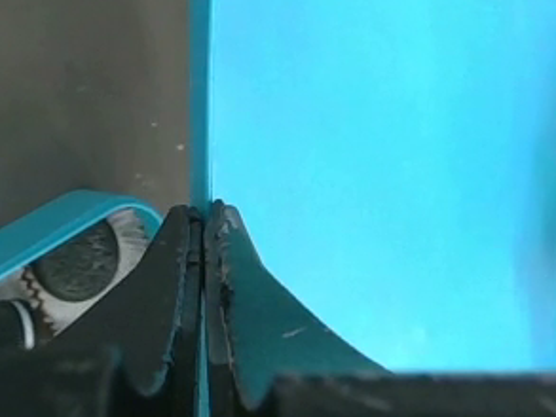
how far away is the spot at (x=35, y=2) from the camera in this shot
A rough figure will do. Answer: 35 cm
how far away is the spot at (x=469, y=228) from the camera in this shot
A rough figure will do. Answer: 23 cm
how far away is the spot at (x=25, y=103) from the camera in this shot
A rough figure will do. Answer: 36 cm
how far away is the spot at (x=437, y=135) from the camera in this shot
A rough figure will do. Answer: 21 cm
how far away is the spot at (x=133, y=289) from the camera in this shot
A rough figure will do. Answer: 10 cm
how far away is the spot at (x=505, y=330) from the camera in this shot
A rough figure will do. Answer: 25 cm
